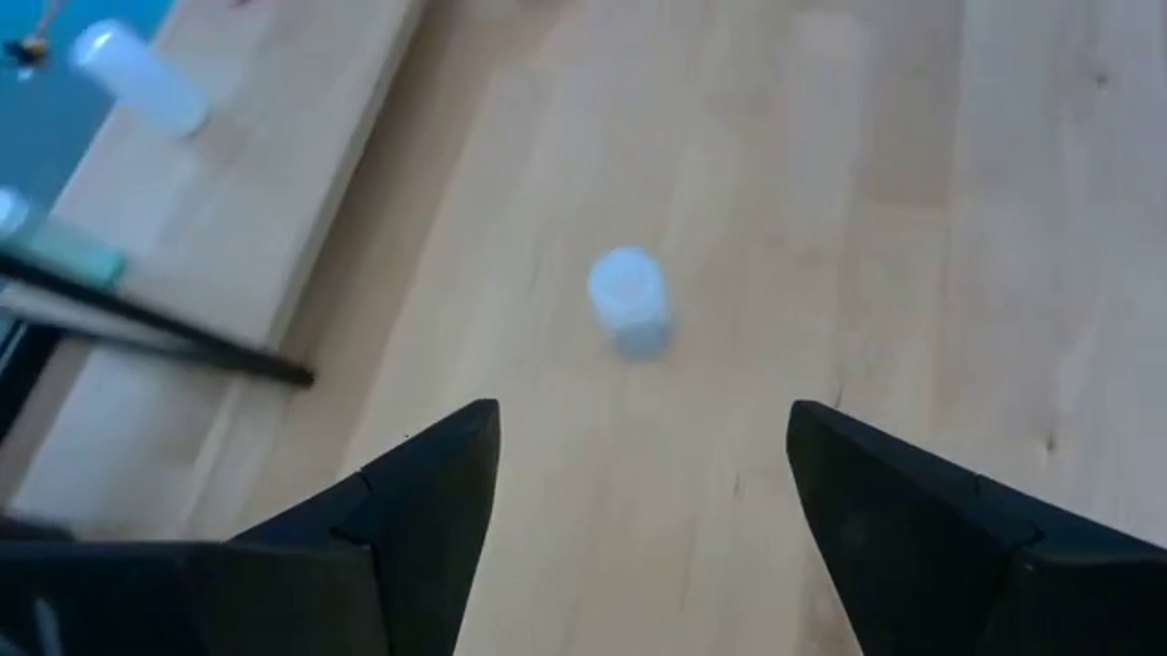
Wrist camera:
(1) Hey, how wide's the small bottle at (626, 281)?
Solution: 3.4 cm.
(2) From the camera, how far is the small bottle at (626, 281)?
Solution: 25.4 cm.
